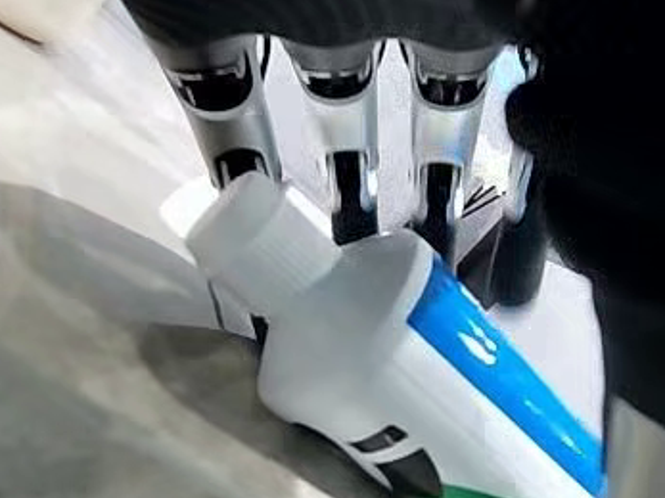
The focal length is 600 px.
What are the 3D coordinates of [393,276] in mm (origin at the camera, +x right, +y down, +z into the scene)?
(12, 6, 112)

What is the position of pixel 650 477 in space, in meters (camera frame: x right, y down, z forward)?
(0.044, 0.032, 0.076)

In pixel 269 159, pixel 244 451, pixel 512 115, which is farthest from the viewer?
pixel 269 159

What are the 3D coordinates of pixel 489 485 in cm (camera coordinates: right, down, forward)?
(3.1, 4.7, 11.0)

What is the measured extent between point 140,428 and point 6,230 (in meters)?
0.04

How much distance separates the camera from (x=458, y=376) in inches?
4.39

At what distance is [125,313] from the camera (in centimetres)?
10.7

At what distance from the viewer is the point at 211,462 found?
92mm

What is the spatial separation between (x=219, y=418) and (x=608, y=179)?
0.242 feet

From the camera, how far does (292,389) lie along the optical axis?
0.11 meters

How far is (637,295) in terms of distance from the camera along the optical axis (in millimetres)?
61

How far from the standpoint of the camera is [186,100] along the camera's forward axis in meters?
0.12

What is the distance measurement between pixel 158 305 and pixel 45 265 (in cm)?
2.1

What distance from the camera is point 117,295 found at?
0.361 feet

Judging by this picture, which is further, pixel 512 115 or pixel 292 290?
pixel 292 290

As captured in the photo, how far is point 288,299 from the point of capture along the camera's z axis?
0.374 ft

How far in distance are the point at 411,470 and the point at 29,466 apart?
0.210 ft

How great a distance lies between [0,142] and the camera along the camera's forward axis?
129 mm

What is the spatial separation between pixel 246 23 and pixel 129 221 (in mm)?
74

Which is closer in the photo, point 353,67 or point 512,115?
point 512,115

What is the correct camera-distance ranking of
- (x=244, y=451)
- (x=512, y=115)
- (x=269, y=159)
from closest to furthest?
(x=512, y=115), (x=244, y=451), (x=269, y=159)
